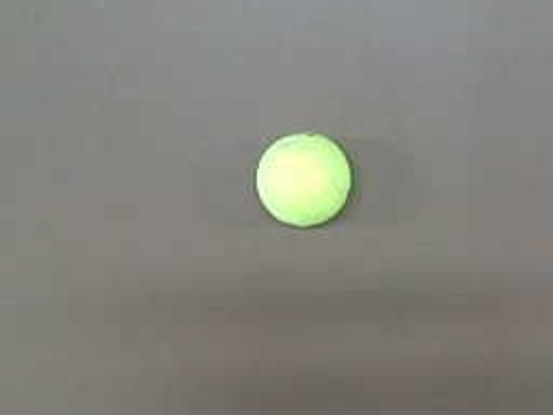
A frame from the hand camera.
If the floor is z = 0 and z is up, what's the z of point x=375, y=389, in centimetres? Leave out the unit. 0.0
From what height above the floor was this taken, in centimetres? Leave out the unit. 61.8
